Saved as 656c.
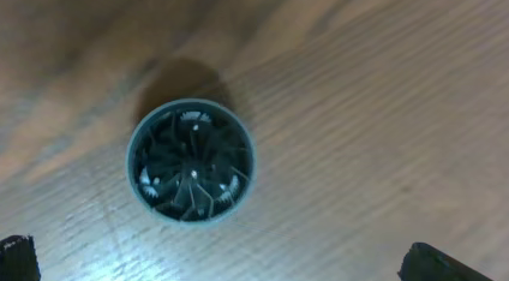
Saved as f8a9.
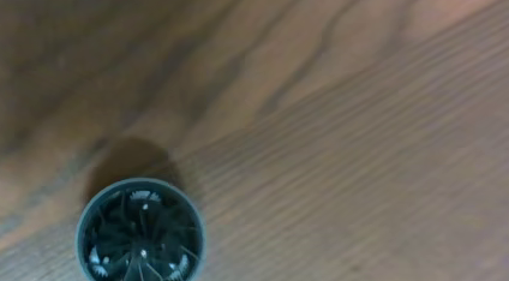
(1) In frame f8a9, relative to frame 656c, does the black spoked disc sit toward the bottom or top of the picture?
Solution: bottom
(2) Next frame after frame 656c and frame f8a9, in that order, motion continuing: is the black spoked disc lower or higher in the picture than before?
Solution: lower
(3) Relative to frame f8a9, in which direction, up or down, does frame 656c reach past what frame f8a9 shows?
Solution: down
